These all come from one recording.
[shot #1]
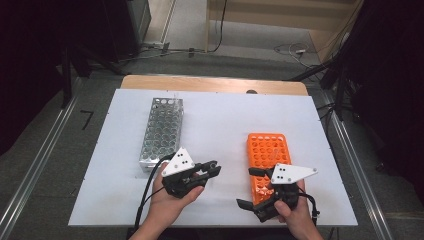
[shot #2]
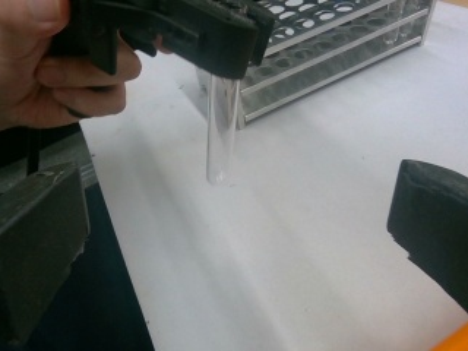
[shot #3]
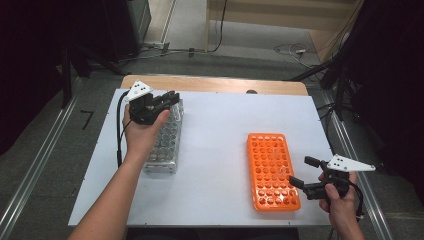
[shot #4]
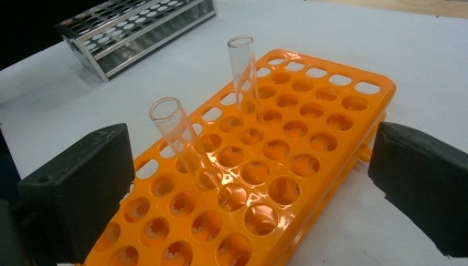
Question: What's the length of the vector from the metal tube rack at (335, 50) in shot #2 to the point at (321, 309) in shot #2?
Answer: 24.2 cm

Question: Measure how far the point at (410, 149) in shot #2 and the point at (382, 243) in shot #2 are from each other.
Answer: 9.7 cm

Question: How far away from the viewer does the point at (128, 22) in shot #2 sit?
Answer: 13.0 cm

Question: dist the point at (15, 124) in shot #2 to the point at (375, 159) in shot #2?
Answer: 28.3 cm

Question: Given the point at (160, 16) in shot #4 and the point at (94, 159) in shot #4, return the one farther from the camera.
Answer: the point at (160, 16) in shot #4

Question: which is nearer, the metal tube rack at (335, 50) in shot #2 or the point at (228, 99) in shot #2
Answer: the point at (228, 99) in shot #2

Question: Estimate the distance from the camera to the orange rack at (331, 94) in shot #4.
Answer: 19.5 cm

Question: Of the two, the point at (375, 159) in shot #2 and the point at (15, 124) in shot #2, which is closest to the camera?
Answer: the point at (15, 124) in shot #2

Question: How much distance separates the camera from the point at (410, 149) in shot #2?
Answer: 27.3 cm

